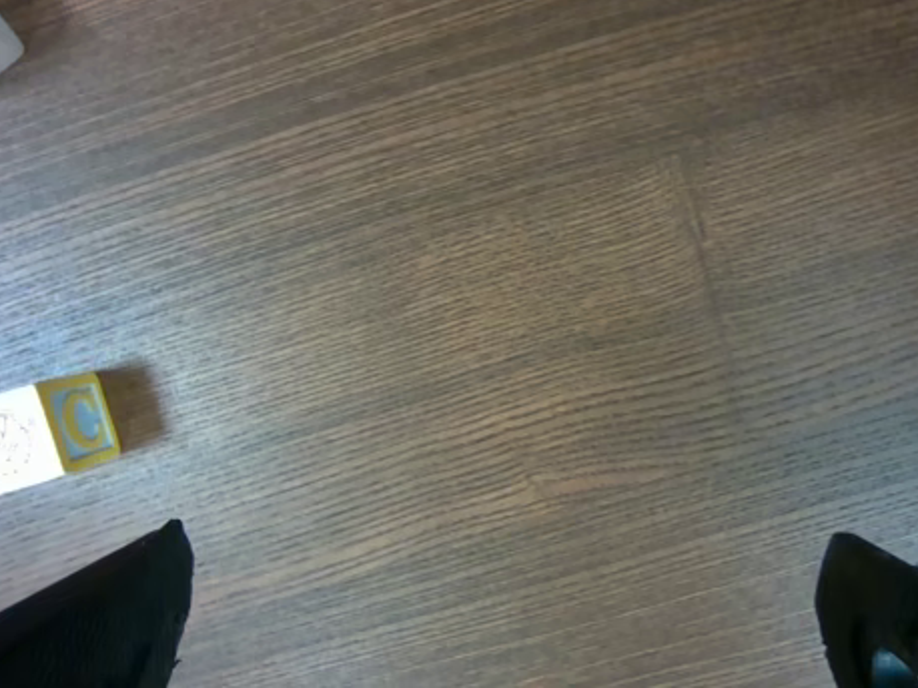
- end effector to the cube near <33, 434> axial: 9.0 cm
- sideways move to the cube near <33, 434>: 14.3 cm left
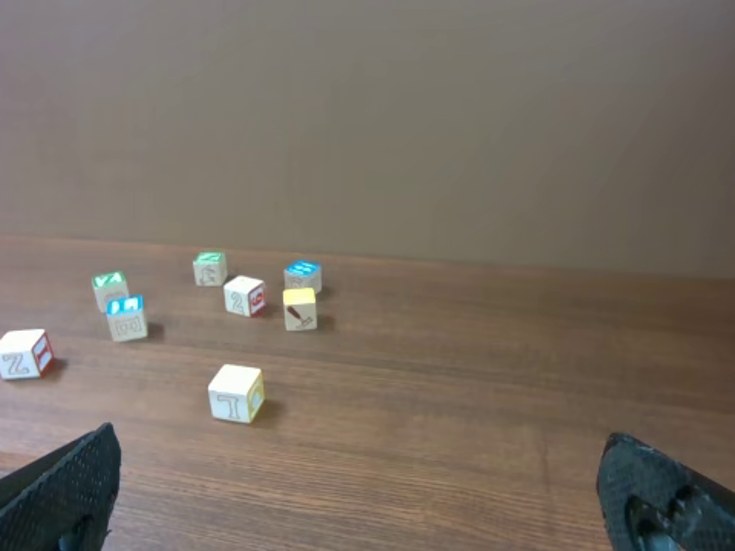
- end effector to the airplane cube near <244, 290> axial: 37.5 cm
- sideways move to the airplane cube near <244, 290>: 11.9 cm left
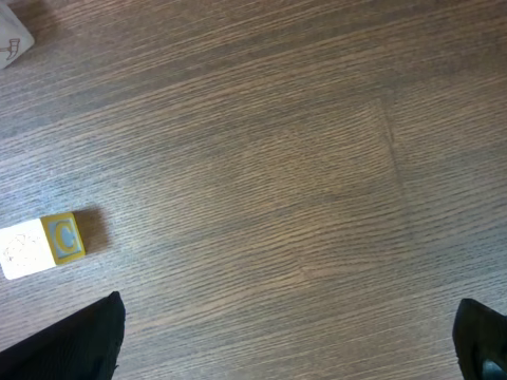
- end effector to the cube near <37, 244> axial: 9.0 cm
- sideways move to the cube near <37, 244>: 14.4 cm left
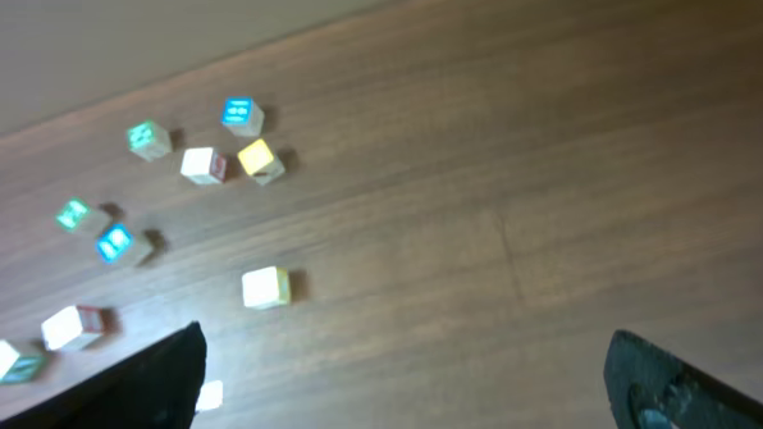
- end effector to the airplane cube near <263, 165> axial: 32.3 cm
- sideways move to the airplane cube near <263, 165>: 14.7 cm left
